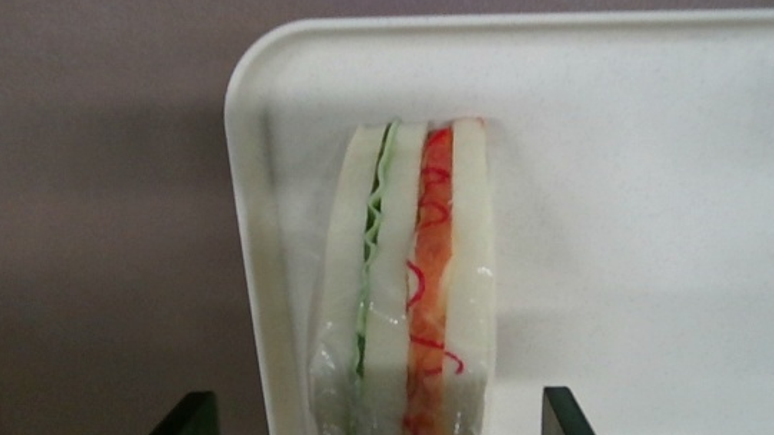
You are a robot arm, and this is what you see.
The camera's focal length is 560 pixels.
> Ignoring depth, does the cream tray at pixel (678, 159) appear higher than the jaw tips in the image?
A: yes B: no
A: yes
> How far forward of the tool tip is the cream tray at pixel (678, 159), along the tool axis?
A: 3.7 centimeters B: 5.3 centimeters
B: 5.3 centimeters
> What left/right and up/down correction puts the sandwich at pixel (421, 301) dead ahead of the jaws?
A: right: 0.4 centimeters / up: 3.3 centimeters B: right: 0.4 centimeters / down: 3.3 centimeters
A: right: 0.4 centimeters / up: 3.3 centimeters
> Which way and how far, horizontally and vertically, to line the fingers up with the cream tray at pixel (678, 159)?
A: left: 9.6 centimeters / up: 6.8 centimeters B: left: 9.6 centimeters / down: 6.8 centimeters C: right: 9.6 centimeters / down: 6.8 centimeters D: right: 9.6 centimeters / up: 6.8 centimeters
D: right: 9.6 centimeters / up: 6.8 centimeters
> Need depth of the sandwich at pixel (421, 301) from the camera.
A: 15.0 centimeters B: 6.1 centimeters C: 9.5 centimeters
A: 15.0 centimeters
